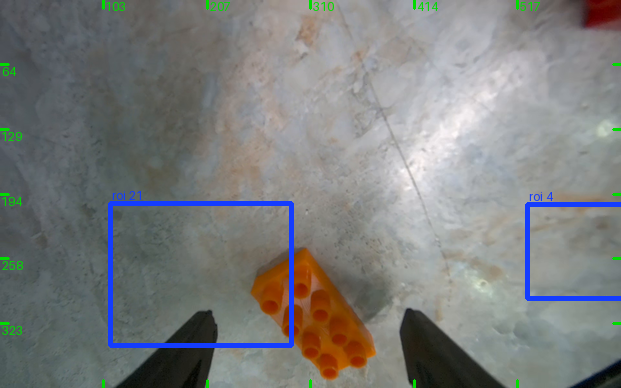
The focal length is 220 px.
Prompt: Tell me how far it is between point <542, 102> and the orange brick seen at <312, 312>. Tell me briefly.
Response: About 4.5 inches apart.

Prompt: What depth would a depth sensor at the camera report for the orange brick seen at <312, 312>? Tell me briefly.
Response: Maybe 3.8 inches.

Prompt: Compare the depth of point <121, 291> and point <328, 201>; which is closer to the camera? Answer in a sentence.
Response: Point <328, 201> is nearer.

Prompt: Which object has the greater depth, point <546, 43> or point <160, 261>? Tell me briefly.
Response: Farther: point <160, 261>

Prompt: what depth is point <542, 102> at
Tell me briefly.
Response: Looks like 3.0 inches.

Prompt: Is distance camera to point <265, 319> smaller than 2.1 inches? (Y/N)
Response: N

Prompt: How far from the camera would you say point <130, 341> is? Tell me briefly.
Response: Roughly 5.1 inches from the viewpoint.

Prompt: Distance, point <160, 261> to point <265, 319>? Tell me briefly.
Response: Estimated: 2.4 inches.

